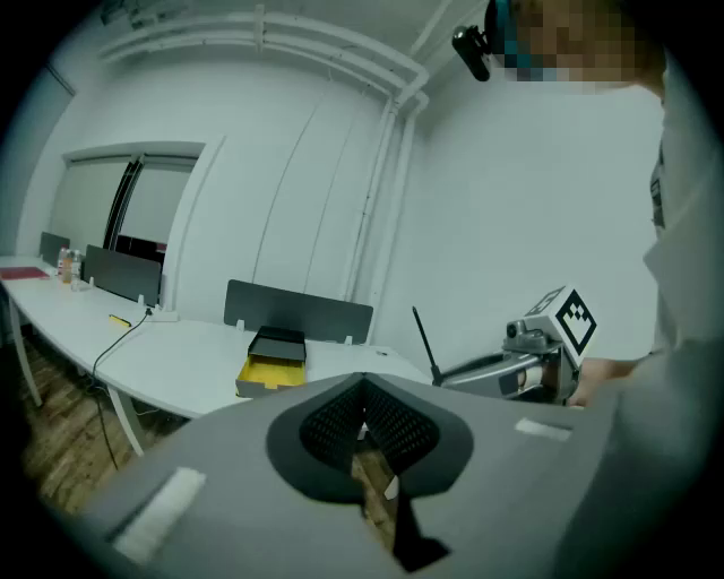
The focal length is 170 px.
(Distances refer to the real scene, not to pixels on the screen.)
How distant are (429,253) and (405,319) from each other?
1.525 ft

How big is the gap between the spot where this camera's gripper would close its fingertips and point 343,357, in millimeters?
770

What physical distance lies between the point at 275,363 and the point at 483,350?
33.84 inches

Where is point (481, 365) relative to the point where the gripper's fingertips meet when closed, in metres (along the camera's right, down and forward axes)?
(0.141, 0.044, 0.068)

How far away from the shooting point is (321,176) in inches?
38.28

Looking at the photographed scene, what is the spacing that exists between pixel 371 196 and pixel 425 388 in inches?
45.96

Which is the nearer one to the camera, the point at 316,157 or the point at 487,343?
the point at 487,343

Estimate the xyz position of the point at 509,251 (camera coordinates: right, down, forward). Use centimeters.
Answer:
(65.7, -16.5, 61.6)

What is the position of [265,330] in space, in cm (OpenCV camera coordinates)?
(-42.8, 18.7, 68.2)

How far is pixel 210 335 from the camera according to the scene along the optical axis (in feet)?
1.99

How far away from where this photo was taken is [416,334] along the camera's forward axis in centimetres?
99.8

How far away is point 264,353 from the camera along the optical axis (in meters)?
0.52

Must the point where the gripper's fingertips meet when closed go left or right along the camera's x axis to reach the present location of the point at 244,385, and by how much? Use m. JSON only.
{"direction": "left", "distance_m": 0.317}

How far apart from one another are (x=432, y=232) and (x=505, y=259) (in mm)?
535

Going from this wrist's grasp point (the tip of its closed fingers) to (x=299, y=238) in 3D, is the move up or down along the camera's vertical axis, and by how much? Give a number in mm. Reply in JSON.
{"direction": "up", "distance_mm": 355}

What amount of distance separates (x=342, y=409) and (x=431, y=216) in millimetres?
1286

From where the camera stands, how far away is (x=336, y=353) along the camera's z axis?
0.85m

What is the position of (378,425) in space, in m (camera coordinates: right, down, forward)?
(0.009, 0.079, 0.082)

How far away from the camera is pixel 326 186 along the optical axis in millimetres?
990

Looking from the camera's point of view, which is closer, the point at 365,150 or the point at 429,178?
the point at 365,150

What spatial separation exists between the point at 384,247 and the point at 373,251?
0.08 m

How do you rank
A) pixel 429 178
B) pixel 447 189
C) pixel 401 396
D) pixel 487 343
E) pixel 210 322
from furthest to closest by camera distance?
pixel 429 178
pixel 447 189
pixel 210 322
pixel 487 343
pixel 401 396

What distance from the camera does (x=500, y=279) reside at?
2.088 ft

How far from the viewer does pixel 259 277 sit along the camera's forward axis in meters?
0.90

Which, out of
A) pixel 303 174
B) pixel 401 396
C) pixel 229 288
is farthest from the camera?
pixel 303 174

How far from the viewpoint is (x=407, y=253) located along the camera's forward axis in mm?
1230
